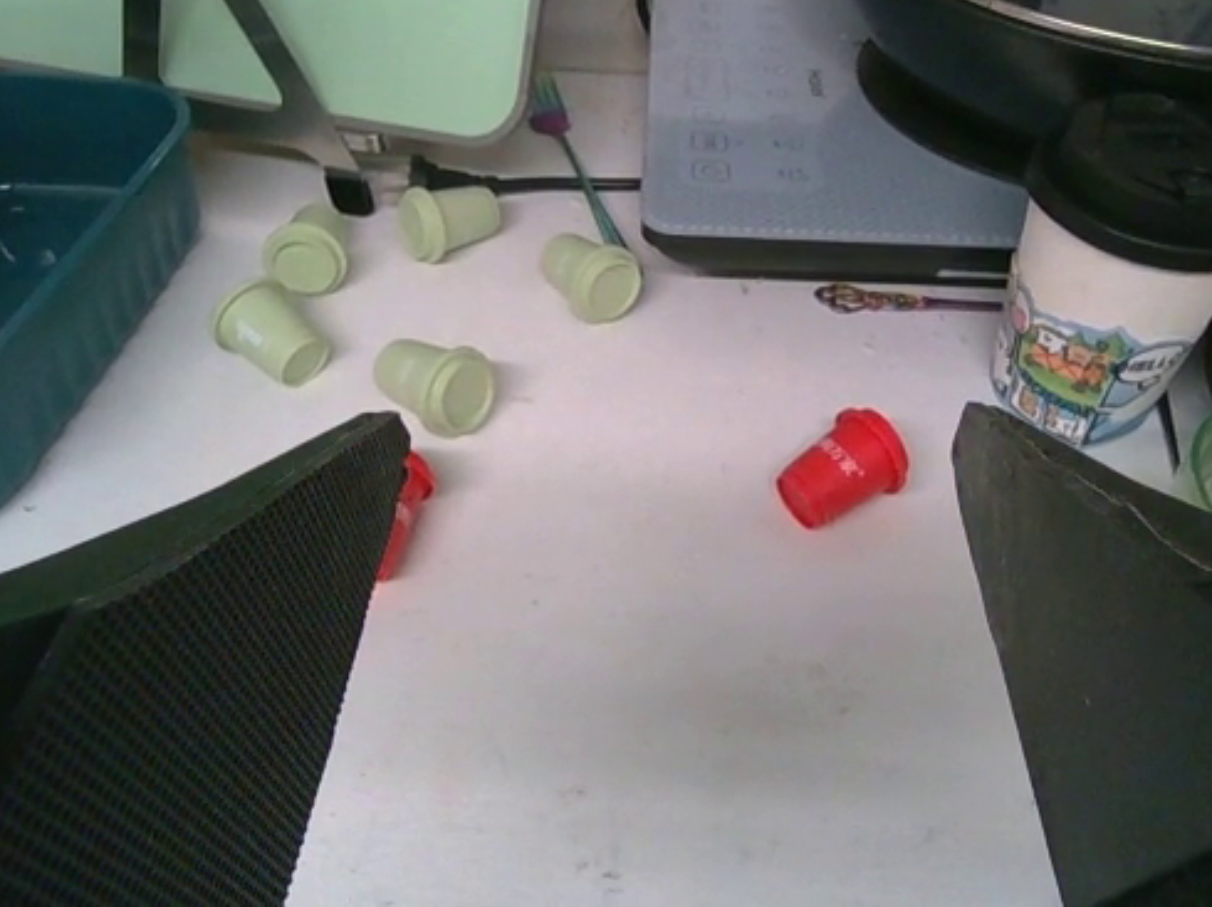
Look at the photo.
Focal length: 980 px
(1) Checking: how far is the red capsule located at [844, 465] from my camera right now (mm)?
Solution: 354 millimeters.
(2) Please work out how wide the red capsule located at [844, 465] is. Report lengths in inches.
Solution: 1.1 inches.
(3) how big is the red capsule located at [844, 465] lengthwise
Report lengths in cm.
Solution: 4.9 centimeters.
